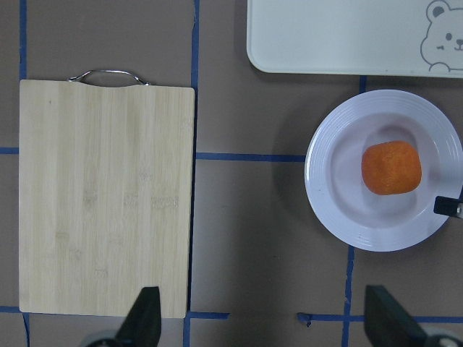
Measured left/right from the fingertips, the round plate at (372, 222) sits 19 centimeters to the right.
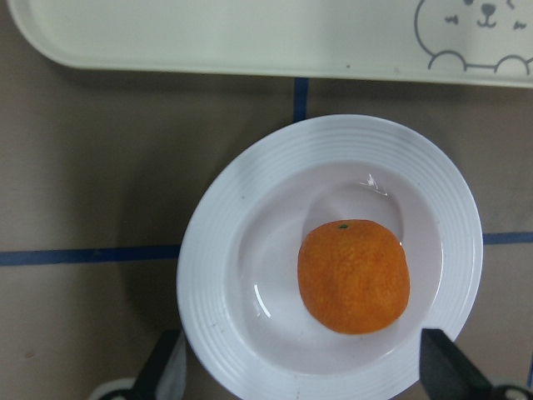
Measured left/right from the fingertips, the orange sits 4 centimeters to the right.
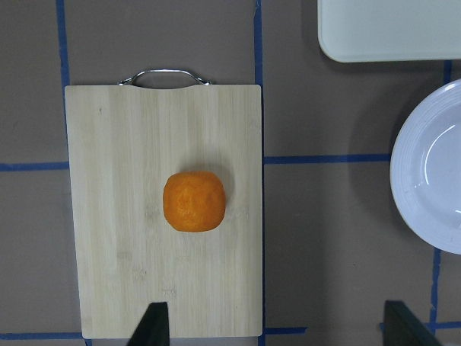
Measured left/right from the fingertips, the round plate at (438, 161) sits 21 centimeters to the right.
